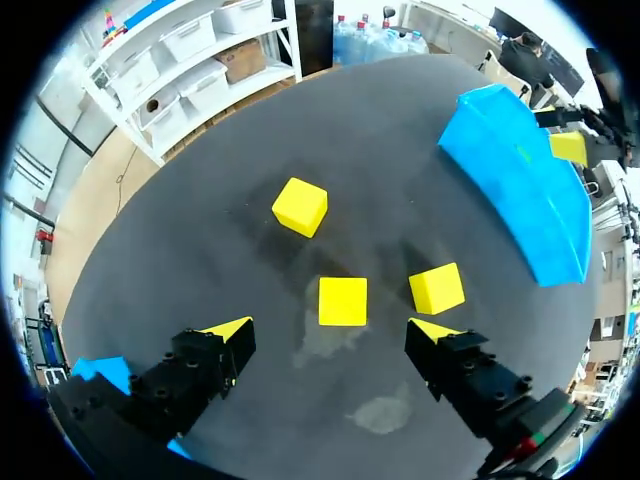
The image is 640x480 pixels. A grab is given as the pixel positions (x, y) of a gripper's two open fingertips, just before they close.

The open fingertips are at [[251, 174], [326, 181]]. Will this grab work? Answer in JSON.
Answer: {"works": false, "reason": "slips"}

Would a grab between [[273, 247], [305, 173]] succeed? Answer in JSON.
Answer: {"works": true}

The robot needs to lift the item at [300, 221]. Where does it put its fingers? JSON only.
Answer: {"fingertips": [[263, 204], [345, 221]]}

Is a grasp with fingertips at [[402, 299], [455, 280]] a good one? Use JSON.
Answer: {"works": true}

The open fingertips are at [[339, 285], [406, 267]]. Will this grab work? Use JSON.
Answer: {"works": false, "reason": "finger_hits_object"}

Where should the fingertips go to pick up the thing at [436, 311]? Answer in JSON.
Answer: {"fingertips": [[409, 257], [437, 327]]}

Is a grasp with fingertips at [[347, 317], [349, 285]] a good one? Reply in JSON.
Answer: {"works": false, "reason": "too_narrow"}

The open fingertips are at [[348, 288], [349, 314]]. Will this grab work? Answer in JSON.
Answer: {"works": false, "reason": "too_narrow"}

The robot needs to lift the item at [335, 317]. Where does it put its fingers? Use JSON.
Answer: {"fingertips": [[304, 300], [375, 301]]}

